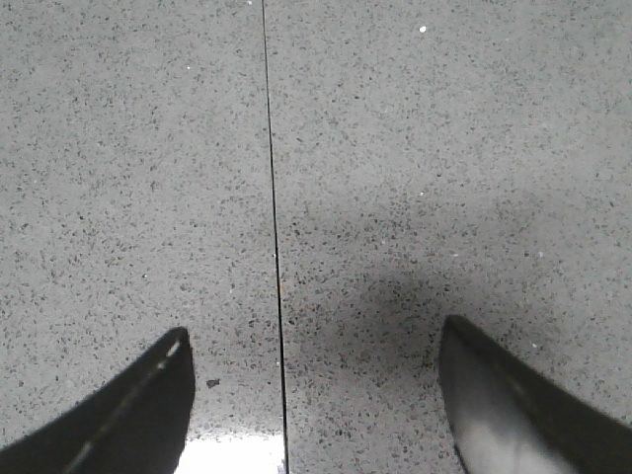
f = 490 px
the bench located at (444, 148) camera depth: 32.2 centimeters
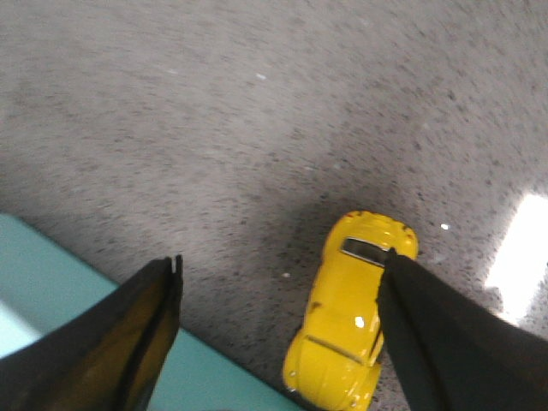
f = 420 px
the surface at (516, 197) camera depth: 22.0 centimeters
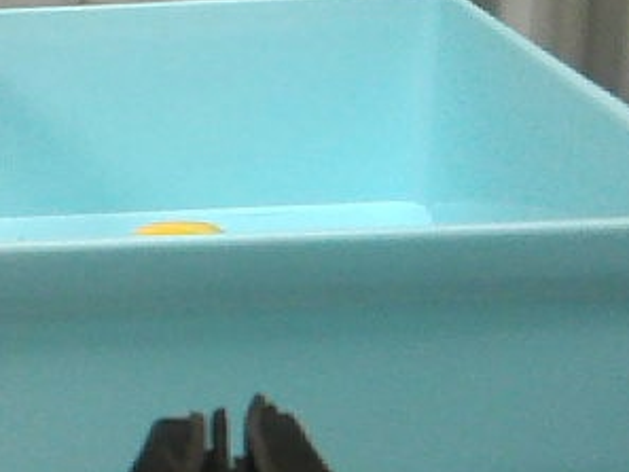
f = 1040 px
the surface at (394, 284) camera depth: 18.1 centimeters
